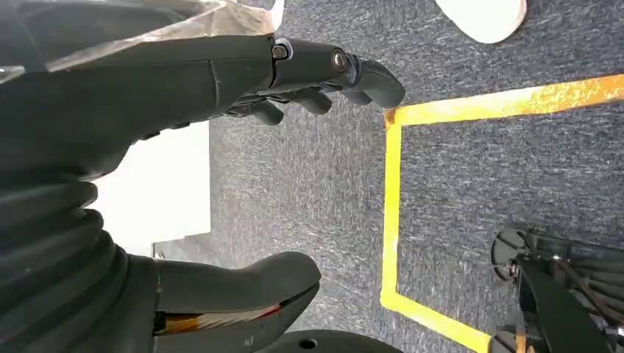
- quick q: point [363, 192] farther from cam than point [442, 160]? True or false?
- True
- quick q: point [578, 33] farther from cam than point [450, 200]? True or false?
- False
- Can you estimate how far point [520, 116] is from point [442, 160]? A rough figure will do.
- Roughly 6 inches
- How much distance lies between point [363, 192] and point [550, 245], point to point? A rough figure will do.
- Roughly 16 inches
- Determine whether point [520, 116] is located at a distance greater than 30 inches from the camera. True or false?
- False
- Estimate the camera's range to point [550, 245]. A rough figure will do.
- Roughly 18 inches
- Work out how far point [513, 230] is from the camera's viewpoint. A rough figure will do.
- Roughly 20 inches
